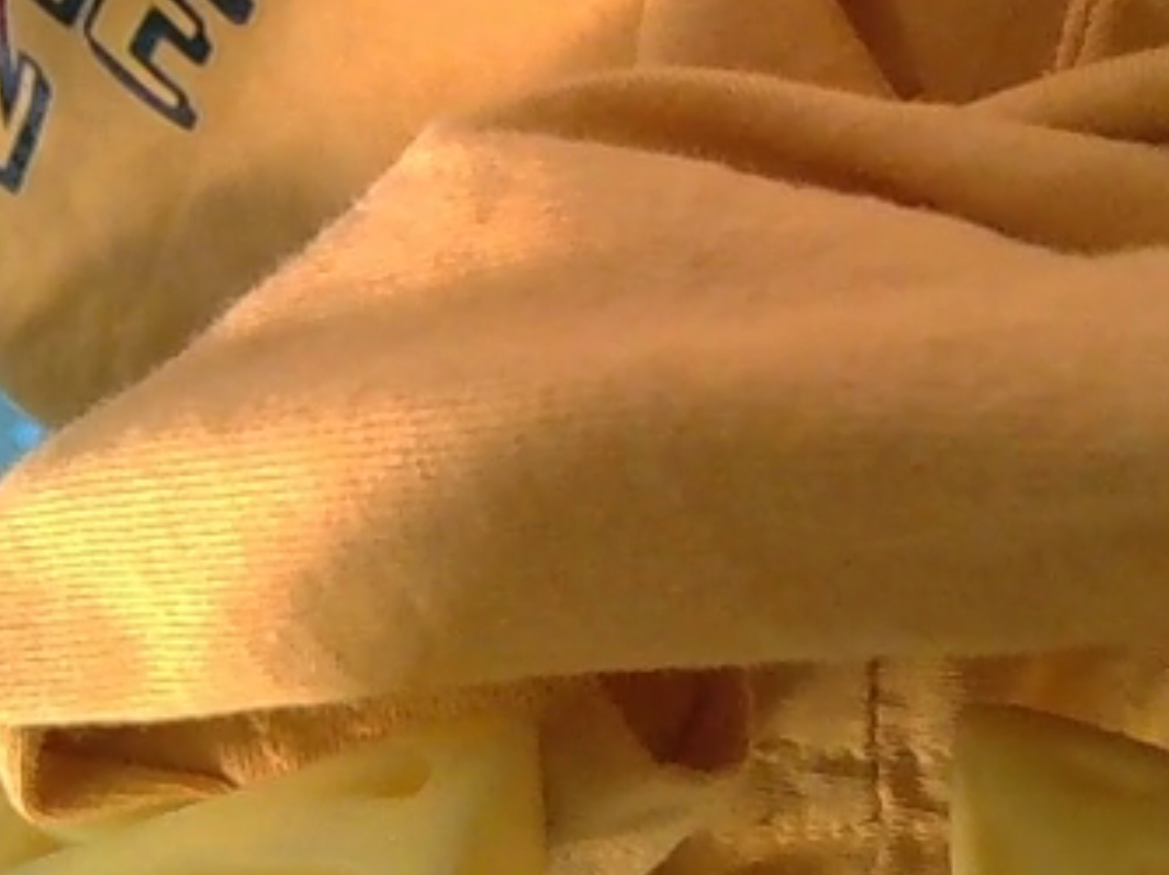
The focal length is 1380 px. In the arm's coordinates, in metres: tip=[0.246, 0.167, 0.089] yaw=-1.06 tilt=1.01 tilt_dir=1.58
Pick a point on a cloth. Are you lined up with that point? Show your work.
Cloth: pixel (1100, 306)
Going straight down, the gripper lands at: (748, 773)
Error right in the picture ≈ 0.029 m
Error up in the picture ≈ 0.033 m
Picture right, in the arm's axes = (cos(yaw), sin(yaw)) = (cos(-1.06), sin(-1.06)) = (0.489, -0.872)
Picture up, in the arm's axes = (-sin(yaw), cos(yaw)) = (0.872, 0.489)
Move = error right * picture right + error up * picture up = 0.029 * (0.489, -0.872) + 0.033 * (0.872, 0.489) = (0.043, -0.009) m
Goal = tip + move = (0.246, 0.167) + (0.043, -0.009) = (0.289, 0.158) m
Length of the move = sqrt(0.043^2 + (-0.009)^2) = 0.044 m
Lined up (within 0.02 m)? 0.044 >= 0.02, so no
